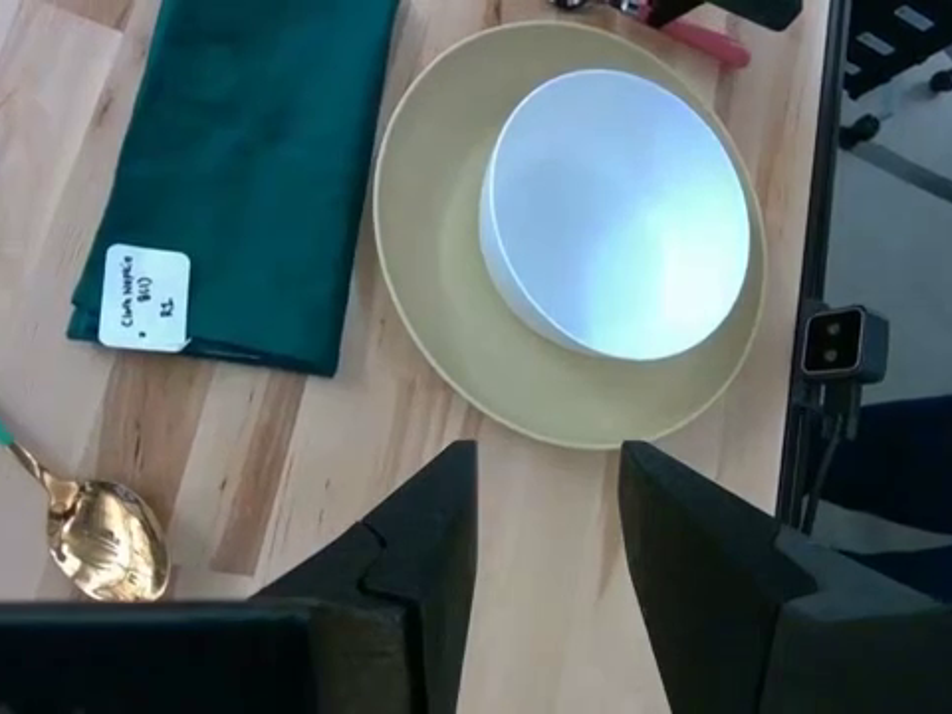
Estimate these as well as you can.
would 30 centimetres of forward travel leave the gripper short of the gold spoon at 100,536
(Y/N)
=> N
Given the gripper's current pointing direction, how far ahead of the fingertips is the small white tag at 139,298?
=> 19.2 centimetres
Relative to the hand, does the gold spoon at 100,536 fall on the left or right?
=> Left
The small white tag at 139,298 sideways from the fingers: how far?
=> 18.0 centimetres left
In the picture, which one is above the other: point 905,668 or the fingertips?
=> The fingertips
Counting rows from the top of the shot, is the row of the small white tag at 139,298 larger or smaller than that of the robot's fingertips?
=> Smaller
